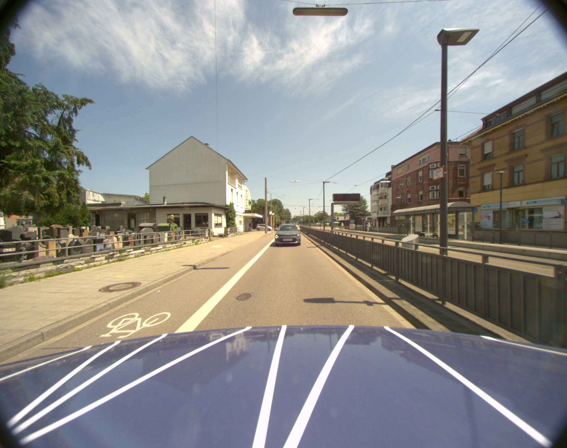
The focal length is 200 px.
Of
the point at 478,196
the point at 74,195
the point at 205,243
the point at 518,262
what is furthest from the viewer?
the point at 478,196

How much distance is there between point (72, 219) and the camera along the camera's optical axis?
16.4 metres

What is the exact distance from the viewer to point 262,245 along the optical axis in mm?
15651

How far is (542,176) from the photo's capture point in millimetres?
18529

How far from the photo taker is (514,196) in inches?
819

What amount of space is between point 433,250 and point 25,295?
1732 cm

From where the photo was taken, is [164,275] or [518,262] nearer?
[164,275]

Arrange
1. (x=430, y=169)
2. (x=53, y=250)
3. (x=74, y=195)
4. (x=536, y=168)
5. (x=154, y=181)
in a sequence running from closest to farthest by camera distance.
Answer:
(x=53, y=250)
(x=74, y=195)
(x=536, y=168)
(x=154, y=181)
(x=430, y=169)

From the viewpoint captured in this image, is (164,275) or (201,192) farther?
(201,192)

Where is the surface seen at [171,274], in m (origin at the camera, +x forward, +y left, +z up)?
(6.50, 3.70, -1.58)

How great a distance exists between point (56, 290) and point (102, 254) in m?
3.28

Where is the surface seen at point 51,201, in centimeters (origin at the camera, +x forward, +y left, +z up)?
(729, 856, 91)

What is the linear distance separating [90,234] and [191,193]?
1622cm

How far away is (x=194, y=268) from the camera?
289 inches

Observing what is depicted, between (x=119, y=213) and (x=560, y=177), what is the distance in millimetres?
44910

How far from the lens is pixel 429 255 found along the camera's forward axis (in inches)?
140

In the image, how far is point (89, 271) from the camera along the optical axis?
6.50 m

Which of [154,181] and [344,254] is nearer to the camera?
[344,254]

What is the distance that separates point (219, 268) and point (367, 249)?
5536mm

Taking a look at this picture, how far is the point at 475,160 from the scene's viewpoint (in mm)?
25277

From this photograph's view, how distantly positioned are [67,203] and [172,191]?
22.4m

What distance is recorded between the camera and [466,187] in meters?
31.6

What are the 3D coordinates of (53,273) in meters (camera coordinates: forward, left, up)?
(5.53, 6.41, -1.32)
